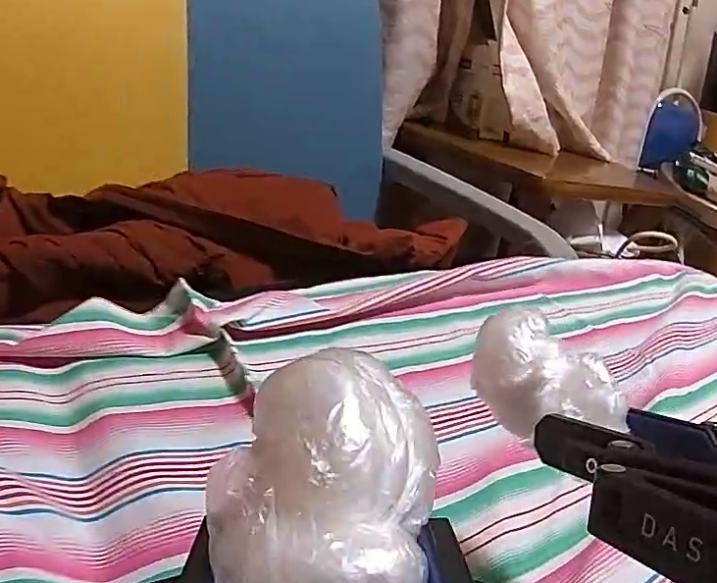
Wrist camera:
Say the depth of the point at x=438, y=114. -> About 141.7 cm.
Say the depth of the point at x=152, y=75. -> About 87.4 cm.
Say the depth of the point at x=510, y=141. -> About 131.1 cm.
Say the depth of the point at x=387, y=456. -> About 10.6 cm.
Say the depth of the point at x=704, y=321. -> About 61.7 cm.
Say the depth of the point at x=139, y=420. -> About 31.2 cm.
